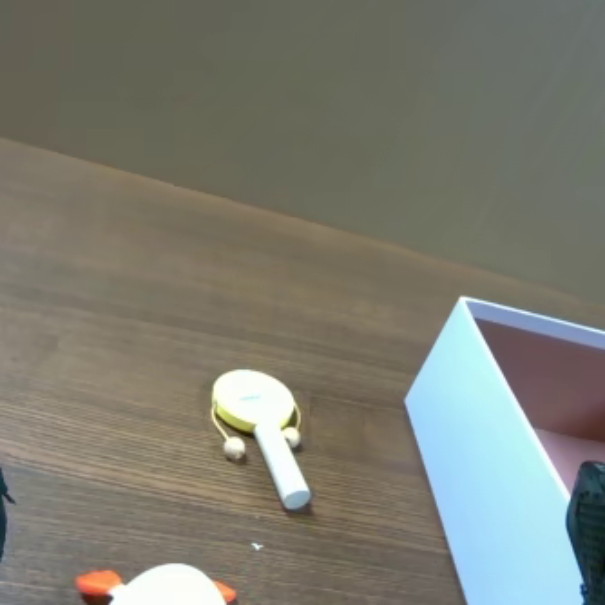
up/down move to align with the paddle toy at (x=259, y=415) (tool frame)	down 14.6 cm
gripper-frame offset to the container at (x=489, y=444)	right 10.2 cm, down 13.7 cm, forward 16.6 cm
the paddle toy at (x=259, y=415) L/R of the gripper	left
